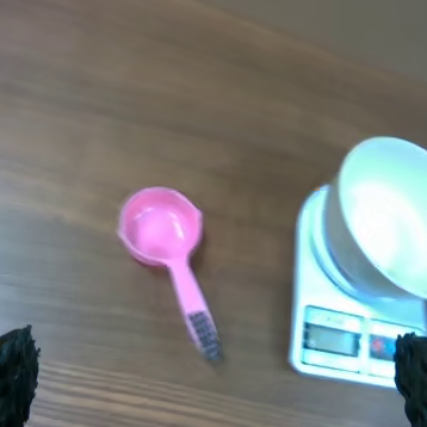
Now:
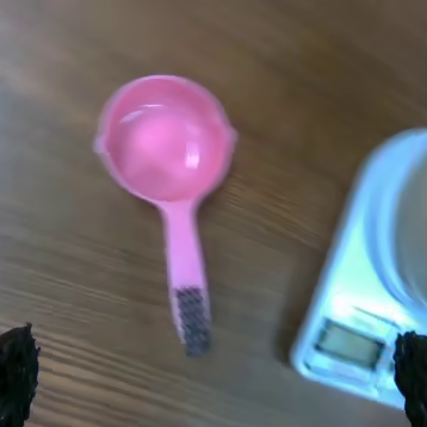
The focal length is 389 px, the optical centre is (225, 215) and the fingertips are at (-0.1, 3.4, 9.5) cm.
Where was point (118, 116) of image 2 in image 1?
[130, 215]
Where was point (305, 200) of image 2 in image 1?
[266, 249]
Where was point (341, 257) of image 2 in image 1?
[301, 275]
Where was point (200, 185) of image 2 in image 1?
[188, 246]
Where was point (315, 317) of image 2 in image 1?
[296, 323]
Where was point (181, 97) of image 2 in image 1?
[165, 198]
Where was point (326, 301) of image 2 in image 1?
[300, 309]
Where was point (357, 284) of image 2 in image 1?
[320, 292]
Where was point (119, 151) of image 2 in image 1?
[134, 237]
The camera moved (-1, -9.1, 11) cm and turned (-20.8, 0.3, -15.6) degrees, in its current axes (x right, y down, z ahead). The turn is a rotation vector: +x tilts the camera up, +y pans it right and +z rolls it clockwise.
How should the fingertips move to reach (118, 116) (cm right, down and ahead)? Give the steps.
Same point in image 1: (130, 215)
Lens distortion: small
With the camera's turn undone = (130, 215) rotated by (20.8, -0.3, 15.6) degrees = (144, 40)
Disparity in y = 40 - 116 = -76 px
Pixels from centre = 40 - 215 = -175 px
Depth = (focal length * move down - pixels from centre * move ahead) / disparity = (389 * (-9.1) - (-175) * 11) / (-76) = (-3539.9 - (-1925)) / (-76) = -1614.9 / (-76) = 21.2 cm
Right of the camera = (x - centre x) * depth / focal length = (118 - 225) * 21.2 / 389 = -5.8 cm
Down from the camera = (y - centre y) * depth / focal length = (116 - 215) * 21.2 / 389 = -5.4 cm
Offset = (right, down, depth) - fingertips = (-5.8, -5.4, 21.2) - (-0.1, 3.4, 9.5) = (-5.7, -8.8, 11.7) cm
If I closed now, would that point be between the fingertips? no
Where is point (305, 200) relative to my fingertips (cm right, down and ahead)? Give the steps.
Same point in image 1: (266, 249)
Lens distortion: small
With the camera's turn undone = (266, 249) rotated by (20.8, -0.3, 15.6) degrees = (274, 117)
Disparity in y = 117 - 200 = -83 px
Pixels from centre = 117 - 215 = -98 px
Depth = (focal length * move down - pixels from centre * move ahead) / disparity = (389 * (-9.1) - (-98) * 11) / (-83) = (-3539.9 - (-1078)) / (-83) = -2461.9 / (-83) = 29.7 cm
Right of the camera = (x - centre x) * depth / focal length = (305 - 225) * 29.7 / 389 = 6.1 cm
Down from the camera = (y - centre y) * depth / focal length = (200 - 215) * 29.7 / 389 = -1.1 cm
Offset = (right, down, depth) - fingertips = (6.1, -1.1, 29.7) - (-0.1, 3.4, 9.5) = (6.2, -4.5, 20.2) cm
If I closed now, would that point be between the fingertips? no
